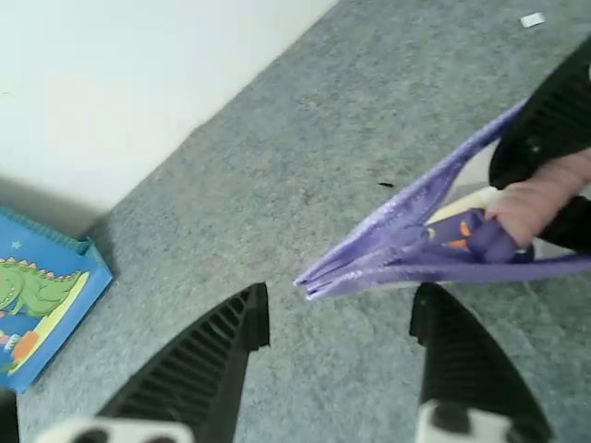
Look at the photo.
**Question:** From the camera's point of view, is the point at (154, 338) or the point at (136, 389) farther away?
A) the point at (136, 389) B) the point at (154, 338)
**Answer:** B) the point at (154, 338)

**Question:** Guess how far the point at (48, 273) is from the lens.
A) 25.2 inches B) 35.5 inches C) 50.0 inches D) 17.9 inches
**Answer:** D) 17.9 inches

**Question:** What's the range from the camera to the point at (444, 384)?
A) 3.4 inches B) 7.3 inches
**Answer:** A) 3.4 inches

**Question:** Depth order question: does the point at (216, 369) come after the point at (490, 305) going away from the camera?
A) Yes B) No
**Answer:** B) No

**Question:** Looking at this photo, what's the depth of the point at (454, 392)?
A) 7.5 inches B) 2.2 inches C) 3.3 inches D) 5.0 inches
**Answer:** C) 3.3 inches

